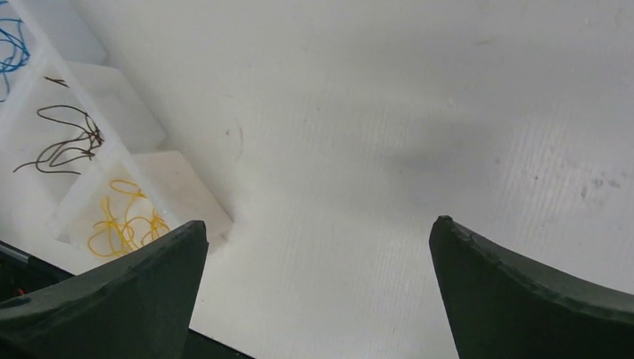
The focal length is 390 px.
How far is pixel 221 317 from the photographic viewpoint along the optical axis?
16.68 inches

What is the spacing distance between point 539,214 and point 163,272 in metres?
0.282

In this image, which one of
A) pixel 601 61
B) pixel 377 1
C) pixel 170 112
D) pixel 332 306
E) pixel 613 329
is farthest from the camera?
pixel 170 112

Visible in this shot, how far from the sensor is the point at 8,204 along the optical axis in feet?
1.792

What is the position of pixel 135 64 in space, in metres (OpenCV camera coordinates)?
(-0.201, -0.127, 0.420)

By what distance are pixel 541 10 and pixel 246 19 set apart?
0.816 ft

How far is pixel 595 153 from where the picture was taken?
0.271 m

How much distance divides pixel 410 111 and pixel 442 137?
3.4cm

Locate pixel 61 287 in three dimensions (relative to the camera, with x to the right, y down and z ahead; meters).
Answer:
(-0.055, 0.023, 0.082)

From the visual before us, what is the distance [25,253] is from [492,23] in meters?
0.651

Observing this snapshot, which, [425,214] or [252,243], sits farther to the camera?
[252,243]

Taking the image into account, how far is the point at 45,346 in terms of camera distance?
0.062 meters

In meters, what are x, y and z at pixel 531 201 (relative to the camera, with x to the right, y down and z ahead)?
(0.164, 0.017, 0.292)

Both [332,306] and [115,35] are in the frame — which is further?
[115,35]

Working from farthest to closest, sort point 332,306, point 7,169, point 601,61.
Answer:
1. point 7,169
2. point 332,306
3. point 601,61

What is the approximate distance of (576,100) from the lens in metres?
0.271

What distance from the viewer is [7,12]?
41.3 centimetres

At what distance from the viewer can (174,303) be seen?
0.115 metres

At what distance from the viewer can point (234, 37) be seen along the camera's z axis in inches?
14.54

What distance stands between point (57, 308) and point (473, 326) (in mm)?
101

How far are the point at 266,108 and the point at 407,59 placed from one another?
0.454 ft

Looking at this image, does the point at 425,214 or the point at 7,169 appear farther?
the point at 7,169

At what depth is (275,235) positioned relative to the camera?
38.3 centimetres
